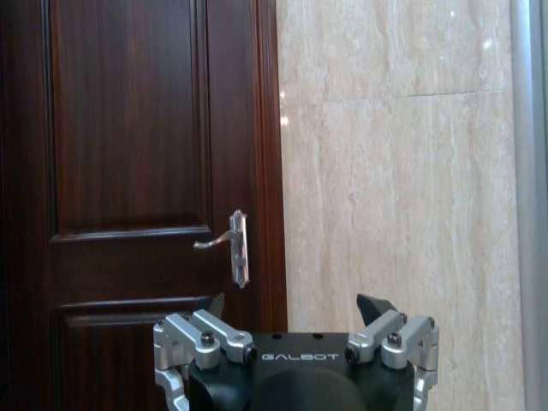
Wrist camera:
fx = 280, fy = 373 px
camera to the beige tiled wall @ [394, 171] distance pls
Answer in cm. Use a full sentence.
The estimated depth of the beige tiled wall @ [394, 171] from the camera is 60 cm.
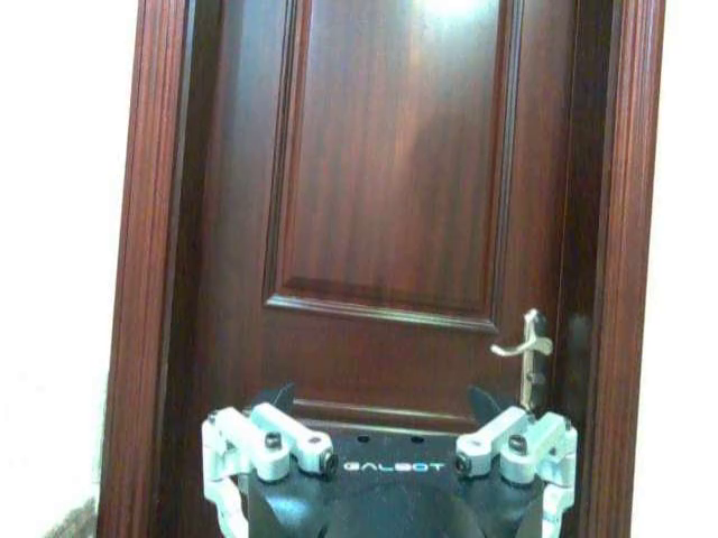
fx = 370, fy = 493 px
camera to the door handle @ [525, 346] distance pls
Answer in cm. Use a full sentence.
The estimated depth of the door handle @ [525, 346] from the camera is 68 cm.
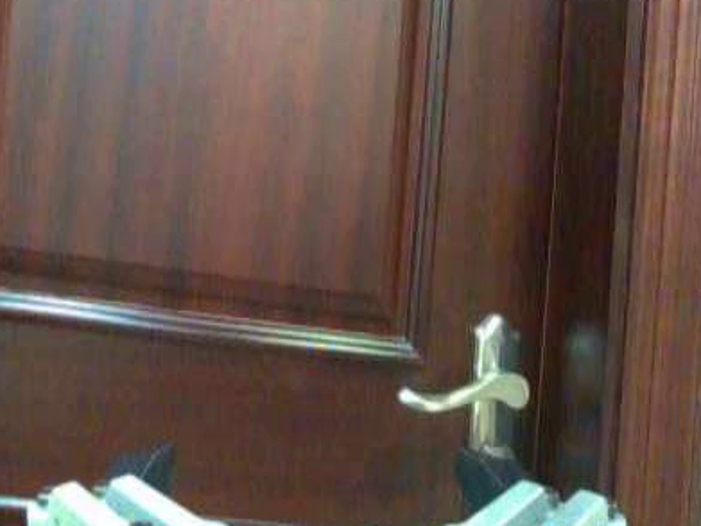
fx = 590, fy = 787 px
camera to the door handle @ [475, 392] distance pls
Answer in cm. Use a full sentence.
The estimated depth of the door handle @ [475, 392] from the camera is 52 cm.
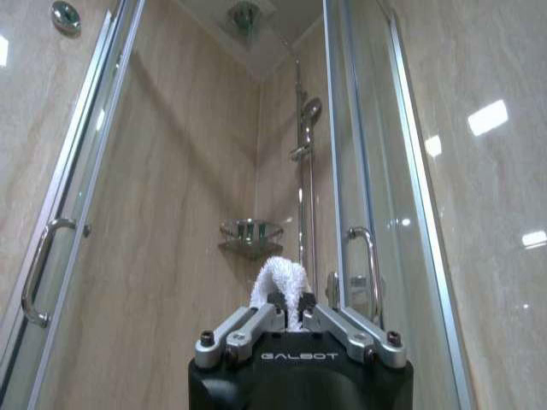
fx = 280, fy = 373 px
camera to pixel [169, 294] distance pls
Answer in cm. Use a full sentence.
The estimated depth of pixel [169, 294] from the camera is 113 cm.
